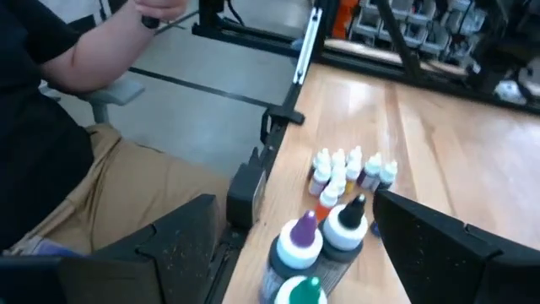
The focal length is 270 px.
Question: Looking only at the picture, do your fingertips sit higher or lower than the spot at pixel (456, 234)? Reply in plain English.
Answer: The fingertips are higher in the picture.

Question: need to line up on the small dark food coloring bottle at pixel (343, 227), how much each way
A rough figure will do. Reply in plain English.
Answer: 4 cm to the right and 5 cm down should do it.

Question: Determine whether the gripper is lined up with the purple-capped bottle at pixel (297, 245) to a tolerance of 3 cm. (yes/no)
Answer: no

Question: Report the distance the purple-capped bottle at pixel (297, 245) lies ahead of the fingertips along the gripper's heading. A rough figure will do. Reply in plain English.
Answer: That'd be 4 cm.

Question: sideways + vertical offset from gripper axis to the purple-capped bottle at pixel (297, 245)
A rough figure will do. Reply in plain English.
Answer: In gripper coordinates, pointing the fingers straight at the purple-capped bottle at pixel (297, 245) calls for a shift of 1 cm to the right and 5 cm down.

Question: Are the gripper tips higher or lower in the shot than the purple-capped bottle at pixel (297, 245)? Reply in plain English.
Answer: In the shot, the gripper tips appear higher than the purple-capped bottle at pixel (297, 245).

